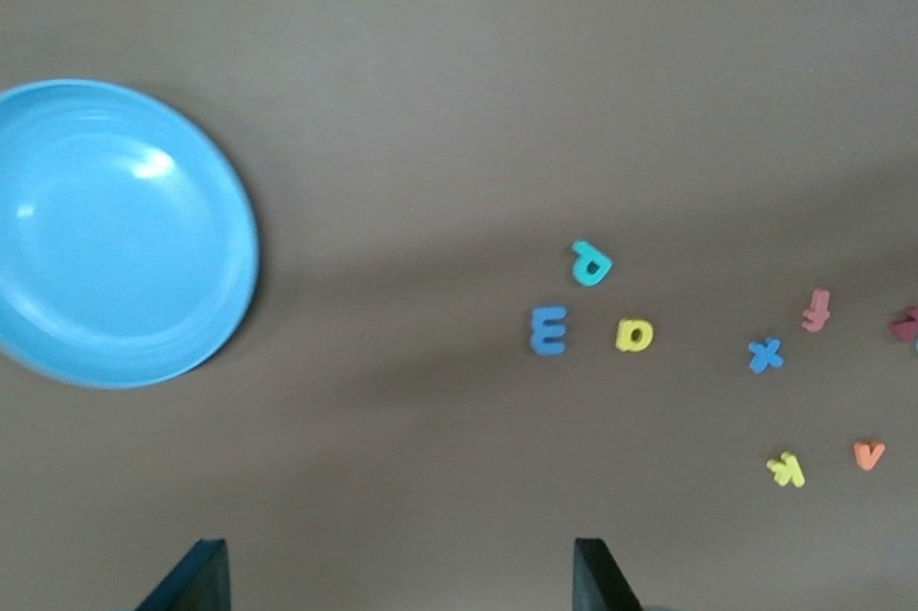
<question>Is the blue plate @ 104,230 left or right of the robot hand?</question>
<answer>left</answer>
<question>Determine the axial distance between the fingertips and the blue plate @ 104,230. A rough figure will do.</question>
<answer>23 cm</answer>
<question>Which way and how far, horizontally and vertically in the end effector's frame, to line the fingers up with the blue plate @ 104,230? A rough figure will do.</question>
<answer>21 cm left and 11 cm up</answer>
